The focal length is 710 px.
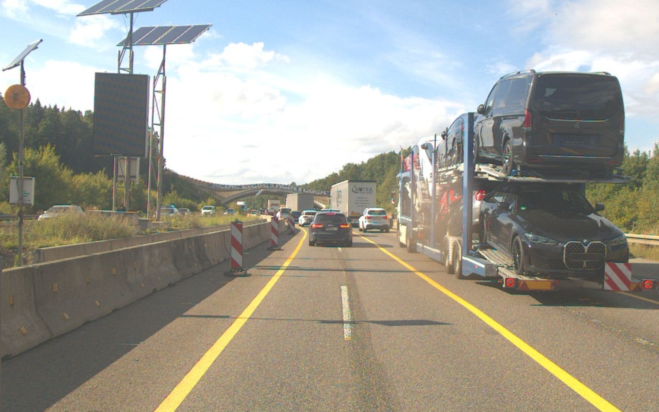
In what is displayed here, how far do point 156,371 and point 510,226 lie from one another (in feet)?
25.8

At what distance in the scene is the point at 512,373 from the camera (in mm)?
6787

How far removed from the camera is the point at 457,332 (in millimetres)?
8922

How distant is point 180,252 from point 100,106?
211 inches

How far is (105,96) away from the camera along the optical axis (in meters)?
18.8

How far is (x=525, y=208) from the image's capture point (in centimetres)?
1280

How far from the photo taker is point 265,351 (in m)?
7.76

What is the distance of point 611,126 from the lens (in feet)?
38.7

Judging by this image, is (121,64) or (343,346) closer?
(343,346)

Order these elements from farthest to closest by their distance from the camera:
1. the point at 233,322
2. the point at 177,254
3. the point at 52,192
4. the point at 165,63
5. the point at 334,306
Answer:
the point at 52,192, the point at 165,63, the point at 177,254, the point at 334,306, the point at 233,322

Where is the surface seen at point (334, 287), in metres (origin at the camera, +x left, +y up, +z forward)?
(-0.11, -1.53, 14.04)

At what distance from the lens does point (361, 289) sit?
13.8 metres

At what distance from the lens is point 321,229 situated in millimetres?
29393

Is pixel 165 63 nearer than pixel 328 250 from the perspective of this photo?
Yes

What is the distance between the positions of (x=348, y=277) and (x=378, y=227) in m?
33.7

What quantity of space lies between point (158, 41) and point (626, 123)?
1574 cm

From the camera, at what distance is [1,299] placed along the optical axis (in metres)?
4.31

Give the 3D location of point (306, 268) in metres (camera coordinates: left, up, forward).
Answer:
(0.59, -1.55, 18.60)

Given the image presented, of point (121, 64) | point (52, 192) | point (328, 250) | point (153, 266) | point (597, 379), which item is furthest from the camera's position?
point (52, 192)

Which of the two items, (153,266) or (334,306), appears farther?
(153,266)

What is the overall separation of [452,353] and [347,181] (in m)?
55.4

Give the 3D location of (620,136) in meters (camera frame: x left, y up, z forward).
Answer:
(-4.73, 1.08, 11.40)

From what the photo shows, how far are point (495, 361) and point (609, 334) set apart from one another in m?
2.49
